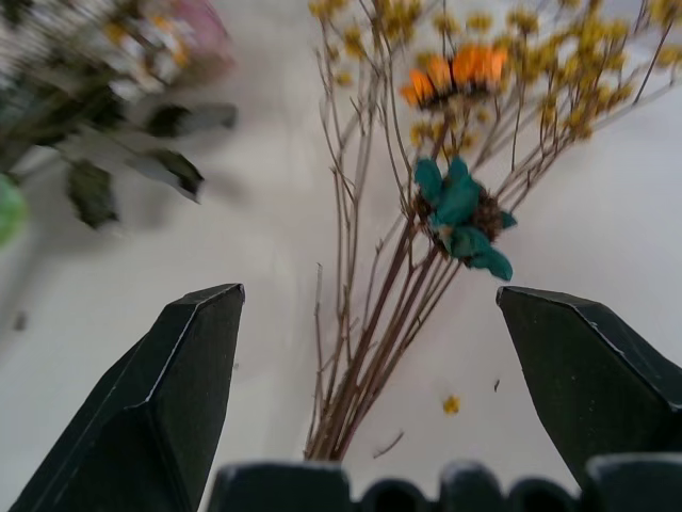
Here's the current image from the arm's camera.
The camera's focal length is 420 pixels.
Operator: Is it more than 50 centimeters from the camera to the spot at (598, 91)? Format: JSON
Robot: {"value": false}
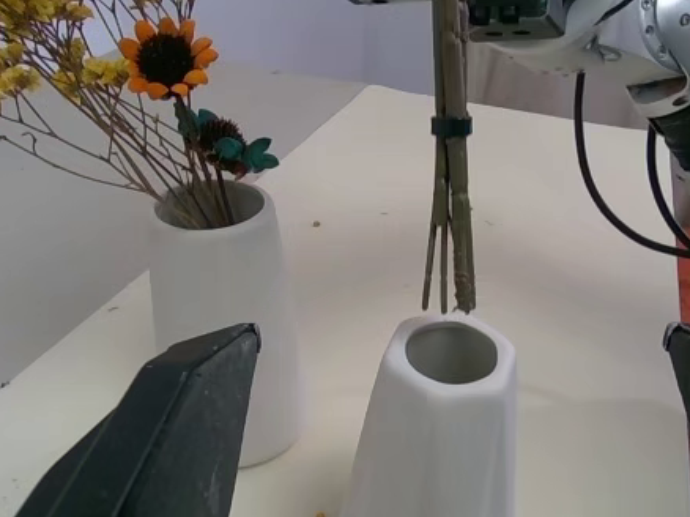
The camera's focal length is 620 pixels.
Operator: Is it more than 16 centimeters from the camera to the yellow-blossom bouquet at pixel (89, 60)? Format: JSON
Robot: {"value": true}
